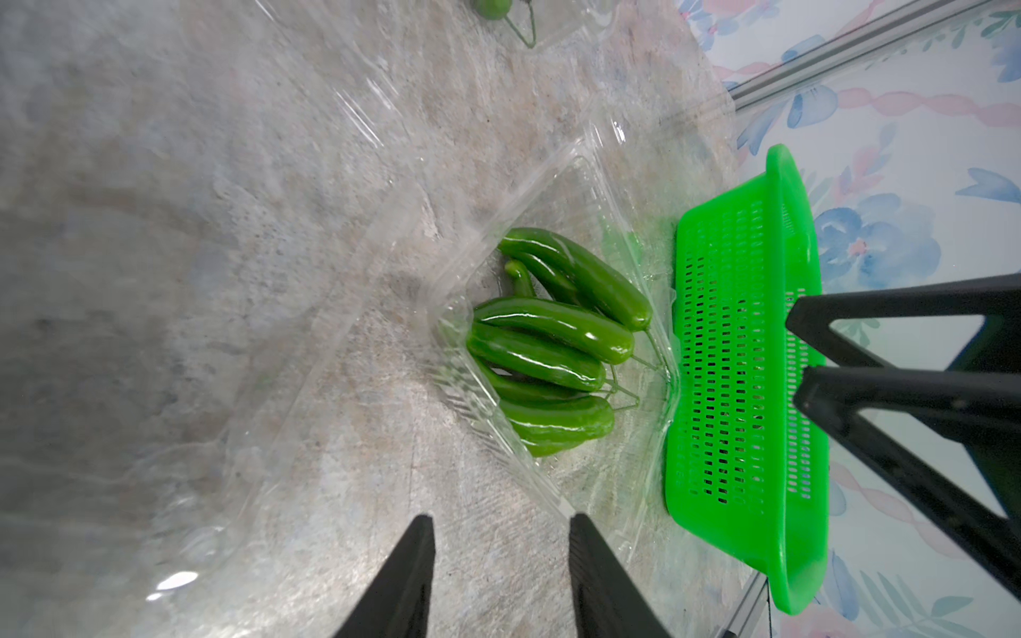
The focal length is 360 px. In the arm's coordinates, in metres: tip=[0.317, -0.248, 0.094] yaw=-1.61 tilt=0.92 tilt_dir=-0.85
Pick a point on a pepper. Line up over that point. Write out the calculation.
Pepper: pixel (561, 322)
Spot straight below the gripper: (375, 468)
Offset right in the image ~ 0.077 m
Offset up in the image ~ 0.061 m
Image right, in the arm's axes = (cos(yaw), sin(yaw)) = (cos(-1.61), sin(-1.61)) = (-0.039, -0.999)
Image up, in the arm's axes = (-sin(yaw), cos(yaw)) = (0.999, -0.039)
Move = offset right * image right + offset up * image up = 0.077 * (-0.039, -0.999) + 0.061 * (0.999, -0.039) = (0.058, -0.079) m
New position = tip + move = (0.317, -0.248) + (0.058, -0.079) = (0.375, -0.327) m
Length of the move = sqrt(0.058**2 + (-0.079)**2) = 0.098 m
Lined up before moving (within 0.02 m)? 0.098 >= 0.02, so no
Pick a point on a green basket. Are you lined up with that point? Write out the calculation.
Green basket: pixel (746, 453)
Spot straight below the gripper: (375, 468)
Offset right in the image ~ 0.264 m
Offset up in the image ~ -0.023 m, after correcting for the viewing angle (in raw pixels, the point is above the landing spot)
Image right, in the arm's axes = (cos(yaw), sin(yaw)) = (cos(-1.61), sin(-1.61)) = (-0.039, -0.999)
Image up, in the arm's axes = (-sin(yaw), cos(yaw)) = (0.999, -0.039)
Move = offset right * image right + offset up * image up = 0.264 * (-0.039, -0.999) + (-0.023) * (0.999, -0.039) = (-0.033, -0.263) m
New position = tip + move = (0.317, -0.248) + (-0.033, -0.263) = (0.284, -0.511) m
Length of the move = sqrt((-0.033)**2 + (-0.263)**2) = 0.265 m
Lined up (within 0.02 m)? 0.265 >= 0.02, so no
